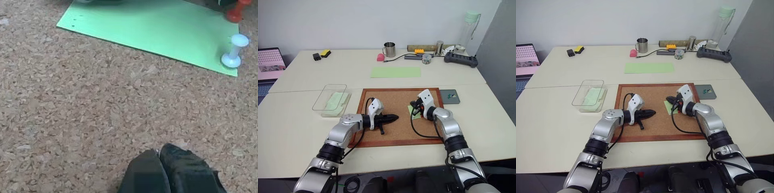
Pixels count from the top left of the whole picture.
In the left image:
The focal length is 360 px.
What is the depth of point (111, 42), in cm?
14.4
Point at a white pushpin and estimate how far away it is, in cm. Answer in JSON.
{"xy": [233, 51], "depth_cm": 14.1}
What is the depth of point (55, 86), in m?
0.123
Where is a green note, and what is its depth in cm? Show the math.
Location: (152, 26)
Edge pixels: (74, 0), (242, 48)
Size in the image = sqrt((242 - 74)^2 + (48 - 0)^2) = 175 px
Actual size: about 7.5 cm
Depth = focal length * actual size / size in the image = 360 * 7.5 / 175 = 15.4 cm
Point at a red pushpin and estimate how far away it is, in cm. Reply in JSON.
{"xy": [238, 5], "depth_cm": 16.9}
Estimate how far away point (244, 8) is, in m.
0.184
